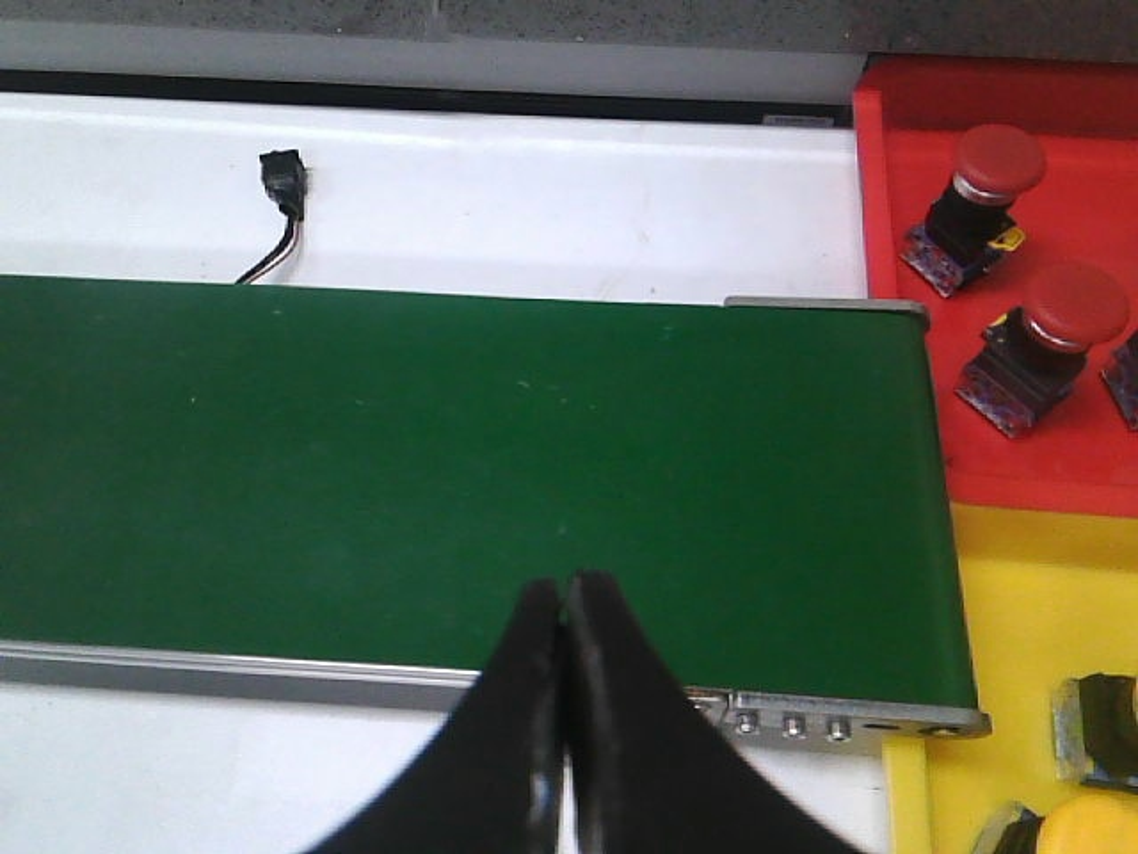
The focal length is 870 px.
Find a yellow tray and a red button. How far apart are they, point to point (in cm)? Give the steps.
Yellow tray: at (1049, 577), depth ~ 35.3 cm
Red button: at (1001, 161), depth ~ 36.2 cm
Gap in the image plane ~ 16.9 cm
Depth gap = 36.2 - 35.3 = 0.9 cm
Distance = sqrt(gap in the image plane**2 + depth gap**2) = sqrt(16.9**2 + 0.9**2) = 16.9 cm
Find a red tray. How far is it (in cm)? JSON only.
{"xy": [1076, 467], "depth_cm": 37.5}
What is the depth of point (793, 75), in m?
0.465
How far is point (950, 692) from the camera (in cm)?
27.2
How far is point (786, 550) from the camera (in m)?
0.296
